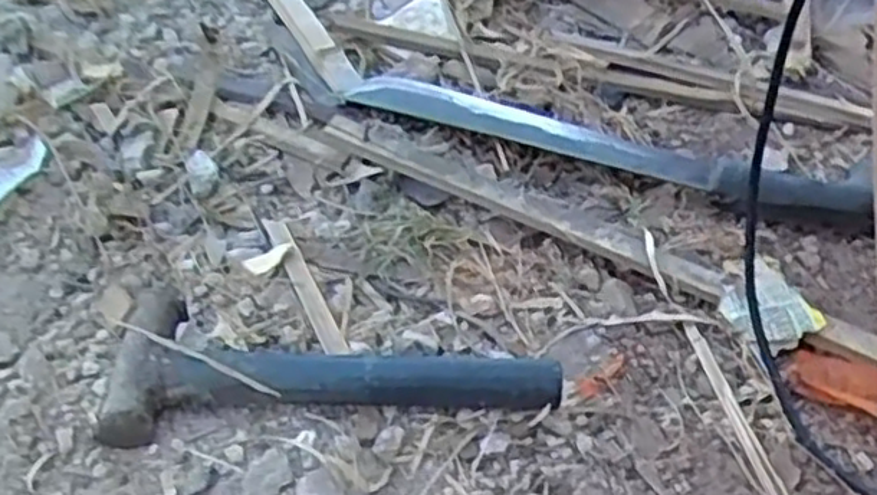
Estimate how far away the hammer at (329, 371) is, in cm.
49.3
